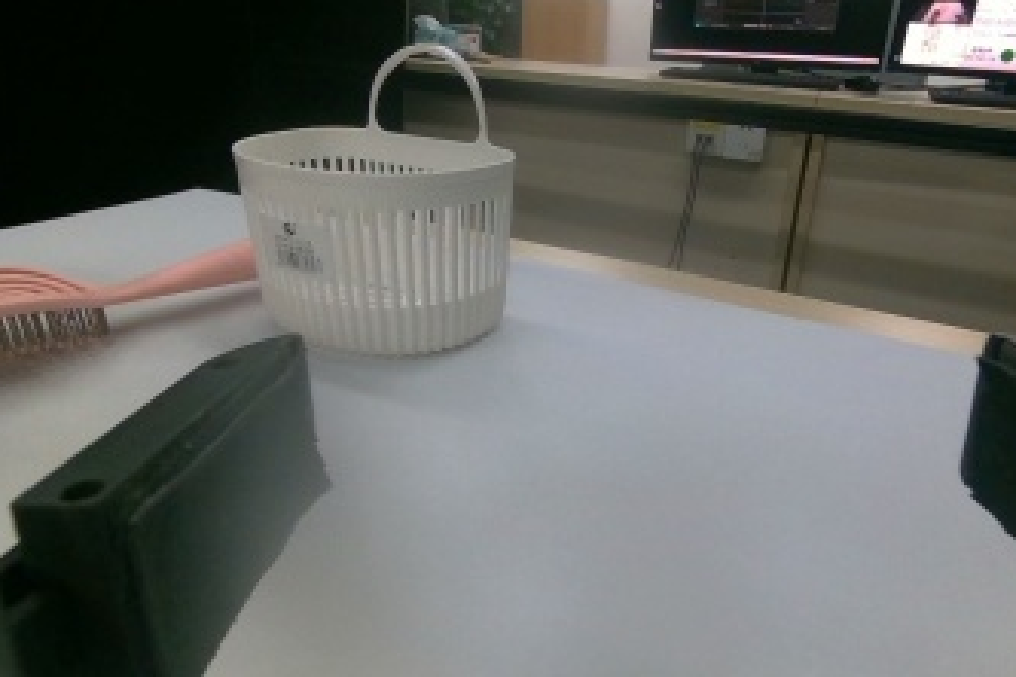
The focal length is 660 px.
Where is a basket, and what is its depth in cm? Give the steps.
Location: (373, 245)
Edge pixels: (250, 237), (509, 179)
Size in pixels = sqrt((509 - 250)^2 + (237 - 179)^2) = 265 px
Physical size ≈ 14.1 cm
Depth = focal length * physical size / size in pixels = 660 * 14.1 / 265 = 35.1 cm
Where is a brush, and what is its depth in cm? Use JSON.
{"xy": [41, 303], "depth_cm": 32.3}
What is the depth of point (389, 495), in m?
0.253
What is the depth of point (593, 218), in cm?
167.8
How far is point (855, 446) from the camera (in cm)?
29.8
